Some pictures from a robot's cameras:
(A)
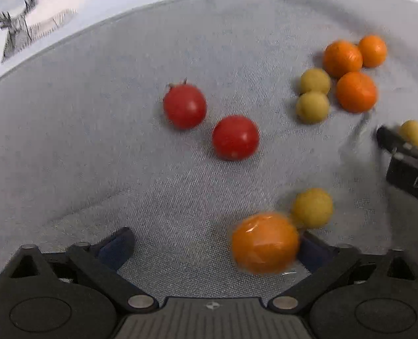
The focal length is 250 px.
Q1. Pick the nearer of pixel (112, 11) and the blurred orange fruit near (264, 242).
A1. the blurred orange fruit near (264, 242)

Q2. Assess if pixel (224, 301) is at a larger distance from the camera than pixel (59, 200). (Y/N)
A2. N

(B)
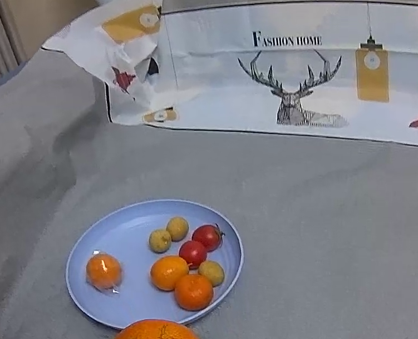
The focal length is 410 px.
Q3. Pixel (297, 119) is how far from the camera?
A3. 27.7 inches

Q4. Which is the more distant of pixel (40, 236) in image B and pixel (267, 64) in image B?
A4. pixel (267, 64) in image B

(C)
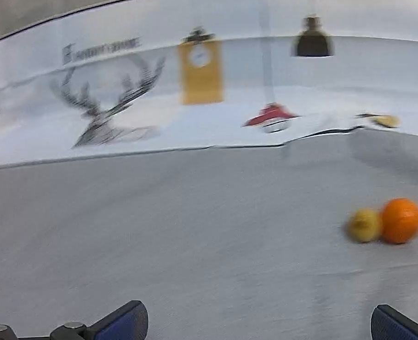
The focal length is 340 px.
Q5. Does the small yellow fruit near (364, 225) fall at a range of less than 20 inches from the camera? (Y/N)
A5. Y

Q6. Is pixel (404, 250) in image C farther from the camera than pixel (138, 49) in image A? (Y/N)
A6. Y

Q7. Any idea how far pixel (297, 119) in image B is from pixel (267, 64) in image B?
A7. 5.3 inches

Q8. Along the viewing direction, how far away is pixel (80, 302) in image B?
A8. 15.7 inches

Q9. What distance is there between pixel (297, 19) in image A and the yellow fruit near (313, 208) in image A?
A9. 7.2 inches

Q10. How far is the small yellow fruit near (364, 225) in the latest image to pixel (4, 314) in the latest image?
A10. 11.0 inches

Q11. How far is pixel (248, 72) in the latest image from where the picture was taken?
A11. 19.3 inches

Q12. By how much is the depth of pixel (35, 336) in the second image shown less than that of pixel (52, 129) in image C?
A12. 4.4 inches

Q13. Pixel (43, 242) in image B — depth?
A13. 20.0 inches

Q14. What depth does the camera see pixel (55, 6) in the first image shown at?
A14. 8.9 inches

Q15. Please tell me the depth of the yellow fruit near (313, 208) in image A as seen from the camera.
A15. 5.0 inches

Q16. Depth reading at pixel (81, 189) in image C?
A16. 13.6 inches

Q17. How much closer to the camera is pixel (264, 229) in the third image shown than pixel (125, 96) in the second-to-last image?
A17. 18.4 inches

